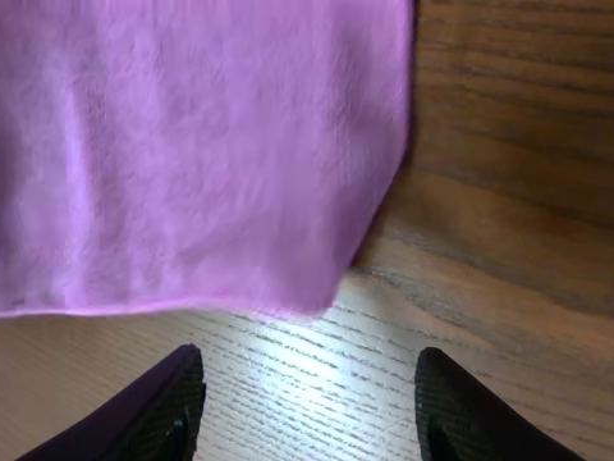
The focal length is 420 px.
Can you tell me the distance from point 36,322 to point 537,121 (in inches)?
9.98

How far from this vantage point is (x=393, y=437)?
150mm

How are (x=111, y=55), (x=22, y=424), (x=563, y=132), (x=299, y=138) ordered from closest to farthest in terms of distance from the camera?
(x=563, y=132), (x=299, y=138), (x=111, y=55), (x=22, y=424)

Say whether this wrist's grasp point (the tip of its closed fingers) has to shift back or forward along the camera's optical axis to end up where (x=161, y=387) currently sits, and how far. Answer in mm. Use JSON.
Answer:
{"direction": "back", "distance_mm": 24}

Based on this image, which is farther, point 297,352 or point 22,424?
point 22,424

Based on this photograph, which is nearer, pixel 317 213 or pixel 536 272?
pixel 536 272

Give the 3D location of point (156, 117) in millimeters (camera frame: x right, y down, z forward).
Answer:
(-62, -47, 170)

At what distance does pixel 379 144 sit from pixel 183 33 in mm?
88

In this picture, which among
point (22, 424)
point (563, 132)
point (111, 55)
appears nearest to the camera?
point (563, 132)

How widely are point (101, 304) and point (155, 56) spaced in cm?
11.7

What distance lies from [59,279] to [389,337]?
0.167 m

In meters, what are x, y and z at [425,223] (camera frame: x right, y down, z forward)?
(0.039, -0.002, 0.137)

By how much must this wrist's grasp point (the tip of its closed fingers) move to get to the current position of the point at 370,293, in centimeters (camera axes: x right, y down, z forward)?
(2.3, -1.2, 5.3)

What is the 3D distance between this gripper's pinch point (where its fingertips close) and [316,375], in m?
0.069

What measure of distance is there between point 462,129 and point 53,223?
19.4 centimetres

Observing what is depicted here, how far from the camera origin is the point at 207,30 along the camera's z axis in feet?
0.510

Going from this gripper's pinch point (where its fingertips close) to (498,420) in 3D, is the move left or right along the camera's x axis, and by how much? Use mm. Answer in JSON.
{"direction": "right", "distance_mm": 29}

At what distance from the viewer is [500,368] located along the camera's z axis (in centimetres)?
13.3

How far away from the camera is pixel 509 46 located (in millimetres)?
121

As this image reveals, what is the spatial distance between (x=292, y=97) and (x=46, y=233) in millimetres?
149

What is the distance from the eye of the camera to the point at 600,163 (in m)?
0.116

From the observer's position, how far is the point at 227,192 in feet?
0.536

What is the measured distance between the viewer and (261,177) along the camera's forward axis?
15.7 centimetres

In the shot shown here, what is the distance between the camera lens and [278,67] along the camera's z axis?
0.482 feet

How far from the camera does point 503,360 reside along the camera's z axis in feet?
0.435

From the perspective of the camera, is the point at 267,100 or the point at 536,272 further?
the point at 267,100

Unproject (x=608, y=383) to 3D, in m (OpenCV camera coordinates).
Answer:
(0.089, 0.045, 0.122)
